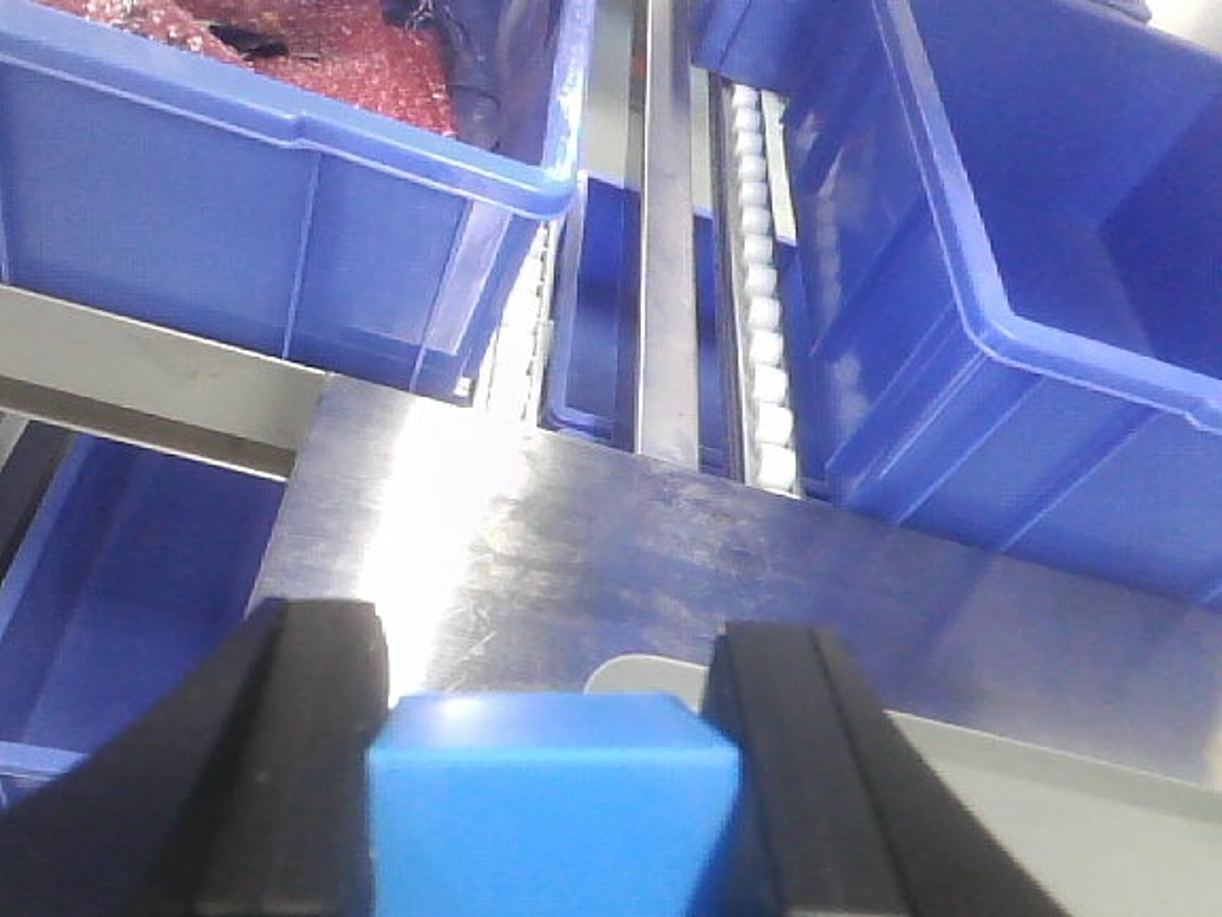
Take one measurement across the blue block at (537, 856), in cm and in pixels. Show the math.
Real span ~ 3.0 cm
Edge pixels: (375, 853), (712, 860)
Apparent span = sqrt((712 - 375)**2 + (860 - 853)**2) = 337 px
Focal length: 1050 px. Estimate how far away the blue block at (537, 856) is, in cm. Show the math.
Distance = focal length * real span / apparent span = 1050 * 3.0 / 337 = 9.3 cm
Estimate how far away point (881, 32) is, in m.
0.67
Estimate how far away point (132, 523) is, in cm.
102.2
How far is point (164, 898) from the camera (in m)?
0.07
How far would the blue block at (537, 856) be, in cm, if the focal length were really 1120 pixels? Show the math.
Distance = focal length * real span / apparent span = 1120 * 3.0 / 337 = 10.0 cm
